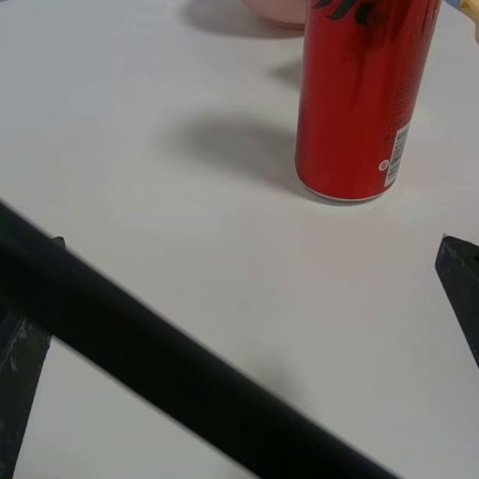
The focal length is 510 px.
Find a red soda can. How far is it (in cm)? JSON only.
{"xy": [371, 15], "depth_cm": 20.6}
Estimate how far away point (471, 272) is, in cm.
10.8
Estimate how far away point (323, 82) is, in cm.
23.6
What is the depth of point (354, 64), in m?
0.222
